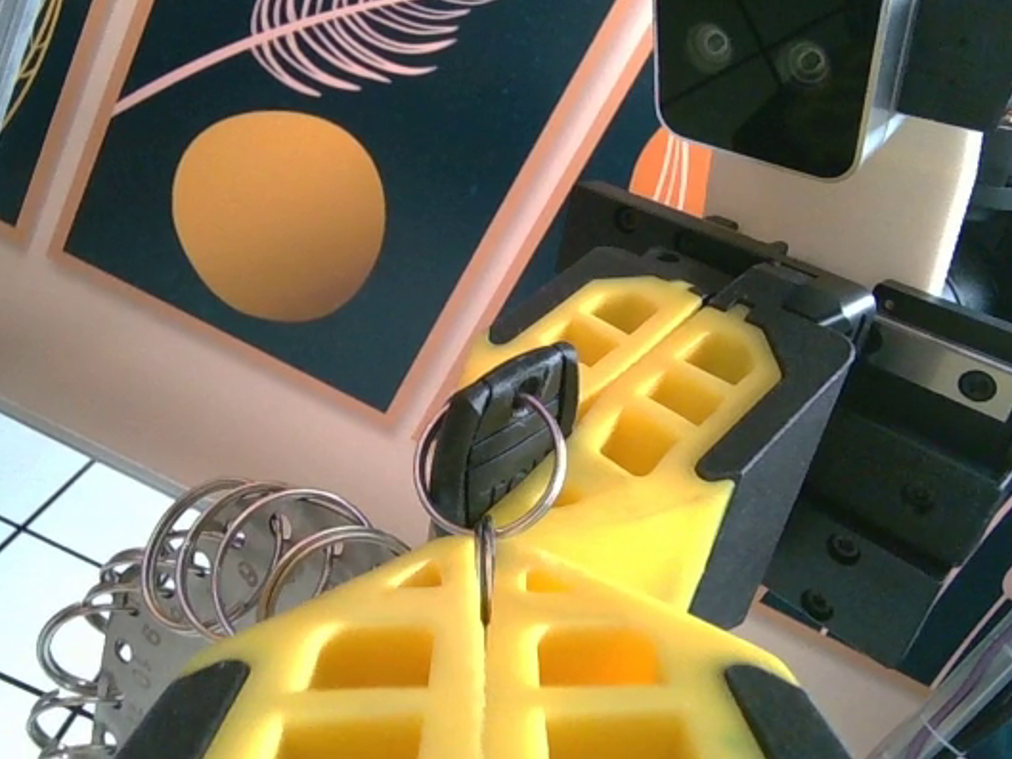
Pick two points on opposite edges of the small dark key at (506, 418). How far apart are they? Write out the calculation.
True size ≈ 2.8 cm
Endpoints: (430, 494), (575, 350)
Size in the image = √((575 − 430)² + (494 − 350)²) = 204 px
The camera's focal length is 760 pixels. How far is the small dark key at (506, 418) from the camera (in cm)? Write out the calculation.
Distance from the camera = focal length × true size ÷ size in the image = 760 × 2.8 ÷ 204 = 10.4 cm
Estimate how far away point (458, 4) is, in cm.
56.3
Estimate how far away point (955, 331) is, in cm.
14.1
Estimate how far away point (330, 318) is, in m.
0.65
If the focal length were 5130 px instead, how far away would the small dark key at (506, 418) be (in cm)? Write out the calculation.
Distance from the camera = focal length × true size ÷ size in the image = 5130 × 2.8 ÷ 204 = 70.4 cm
